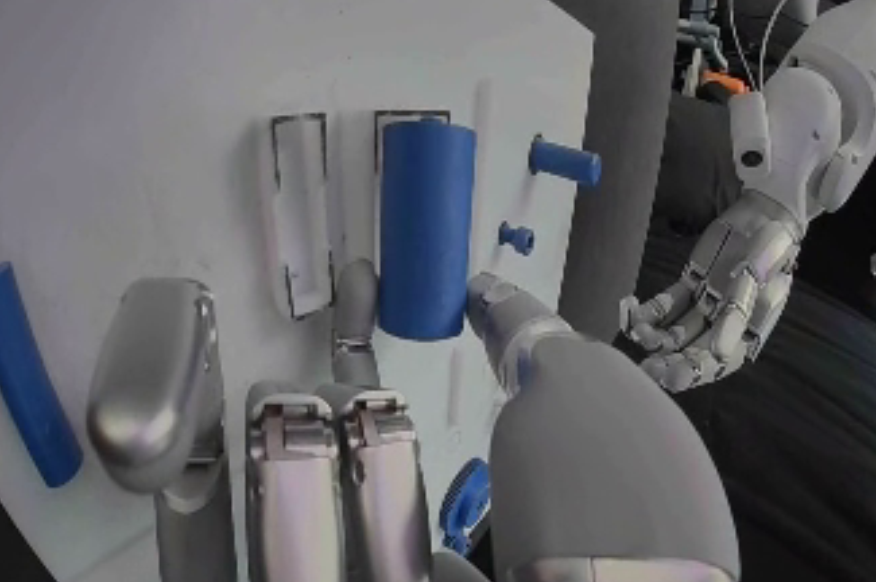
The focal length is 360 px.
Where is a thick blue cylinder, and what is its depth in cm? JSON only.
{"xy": [427, 165], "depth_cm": 11.2}
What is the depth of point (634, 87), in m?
0.358
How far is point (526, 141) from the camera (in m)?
0.208
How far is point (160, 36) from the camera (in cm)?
7.0
